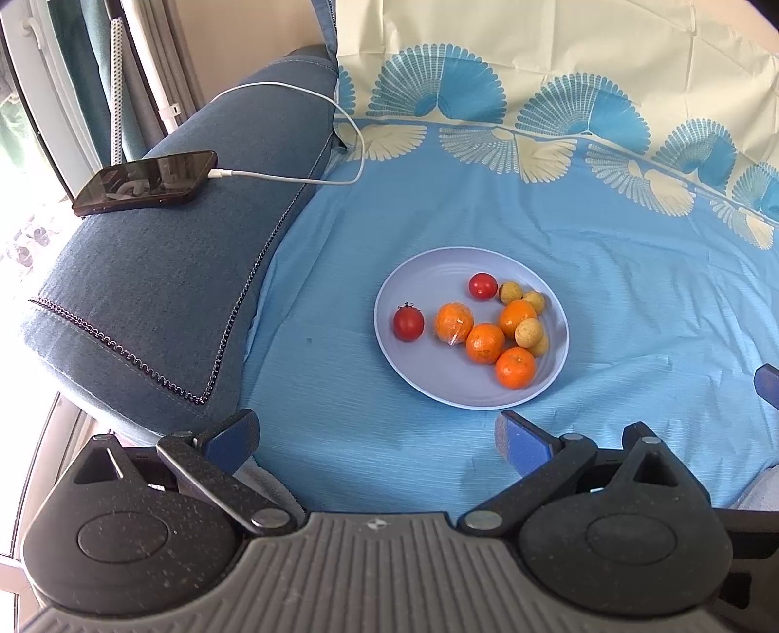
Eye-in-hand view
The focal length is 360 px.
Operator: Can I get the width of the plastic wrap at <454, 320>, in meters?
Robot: 0.035 meters.
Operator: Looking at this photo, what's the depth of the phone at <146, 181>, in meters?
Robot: 0.274 meters.
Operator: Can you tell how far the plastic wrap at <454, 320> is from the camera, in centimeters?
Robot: 32.8 centimeters.
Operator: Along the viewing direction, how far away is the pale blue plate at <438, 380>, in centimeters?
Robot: 32.2 centimeters.
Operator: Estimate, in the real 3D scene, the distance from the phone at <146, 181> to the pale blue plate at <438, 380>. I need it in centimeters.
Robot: 33.6 centimeters.
